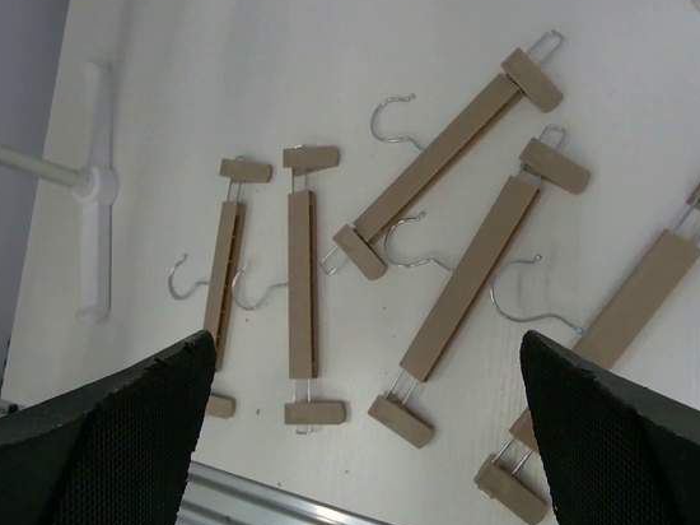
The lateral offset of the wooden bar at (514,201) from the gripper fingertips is five inches right.
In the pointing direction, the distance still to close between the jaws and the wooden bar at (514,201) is nine inches.
